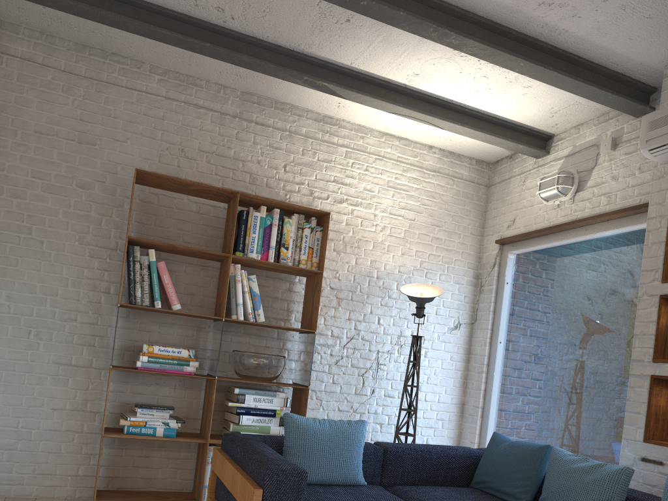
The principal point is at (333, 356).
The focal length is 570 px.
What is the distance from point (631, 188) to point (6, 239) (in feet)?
13.1

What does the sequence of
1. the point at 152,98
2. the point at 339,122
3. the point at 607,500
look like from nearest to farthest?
1. the point at 607,500
2. the point at 152,98
3. the point at 339,122

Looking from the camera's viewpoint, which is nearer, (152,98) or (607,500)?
(607,500)

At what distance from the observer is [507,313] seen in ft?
15.5

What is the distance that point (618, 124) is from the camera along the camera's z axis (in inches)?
148

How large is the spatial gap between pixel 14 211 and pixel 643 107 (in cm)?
400

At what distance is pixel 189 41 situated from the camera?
3344 mm

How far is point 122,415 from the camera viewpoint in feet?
12.3

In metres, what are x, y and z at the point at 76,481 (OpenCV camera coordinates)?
(-1.74, 0.85, 3.86)

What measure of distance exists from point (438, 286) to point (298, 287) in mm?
1254

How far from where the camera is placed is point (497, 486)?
3.48 m

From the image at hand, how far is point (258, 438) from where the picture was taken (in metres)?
3.34

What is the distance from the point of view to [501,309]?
15.5 ft

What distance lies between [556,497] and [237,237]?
258 centimetres

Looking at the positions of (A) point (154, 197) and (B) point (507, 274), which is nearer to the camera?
(A) point (154, 197)

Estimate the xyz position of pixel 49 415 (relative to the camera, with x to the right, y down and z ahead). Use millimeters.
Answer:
(-1889, 390, 3782)

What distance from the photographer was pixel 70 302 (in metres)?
3.81

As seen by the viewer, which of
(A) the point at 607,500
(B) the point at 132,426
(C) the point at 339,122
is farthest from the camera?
(C) the point at 339,122

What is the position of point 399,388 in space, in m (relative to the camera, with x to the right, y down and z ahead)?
(0.55, 0.27, 4.75)

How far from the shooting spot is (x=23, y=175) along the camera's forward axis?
145 inches

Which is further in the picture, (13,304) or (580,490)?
(13,304)

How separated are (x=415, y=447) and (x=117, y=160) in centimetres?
279

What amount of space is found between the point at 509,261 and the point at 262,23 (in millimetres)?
2608
